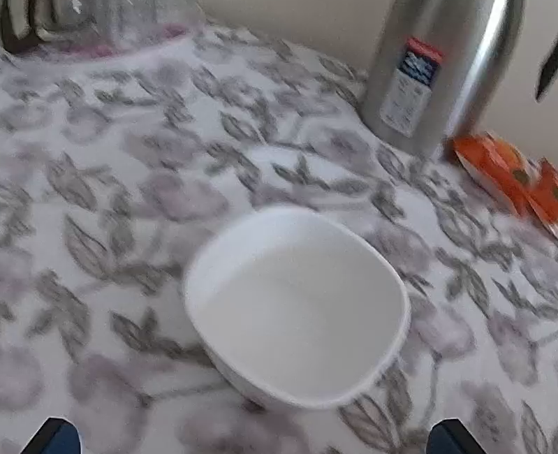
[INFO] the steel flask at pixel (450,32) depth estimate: 33 centimetres
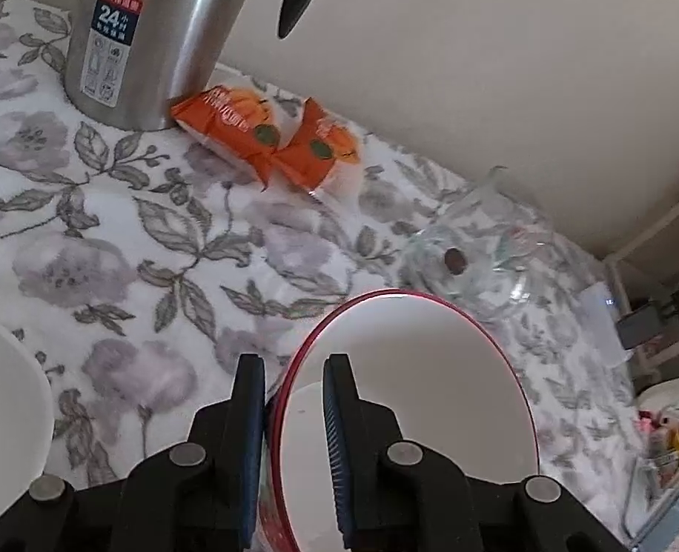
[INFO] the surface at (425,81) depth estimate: 47 centimetres
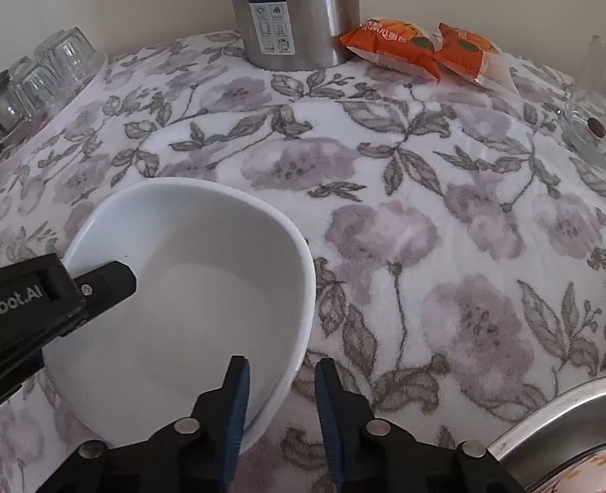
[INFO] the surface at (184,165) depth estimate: 23 centimetres
